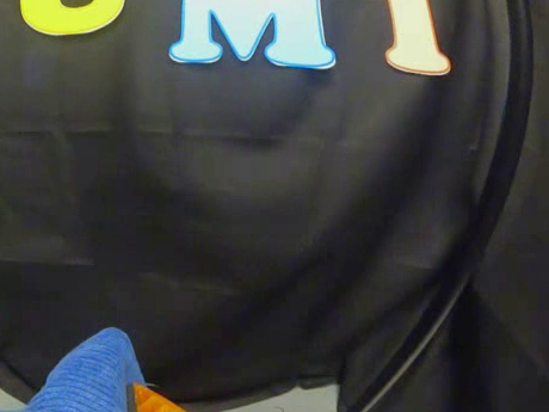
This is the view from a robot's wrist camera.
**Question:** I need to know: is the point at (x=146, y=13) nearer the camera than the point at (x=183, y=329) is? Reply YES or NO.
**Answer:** YES

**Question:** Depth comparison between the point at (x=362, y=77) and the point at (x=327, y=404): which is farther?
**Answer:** the point at (x=327, y=404)

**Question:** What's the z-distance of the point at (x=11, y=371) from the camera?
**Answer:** 38.5 inches

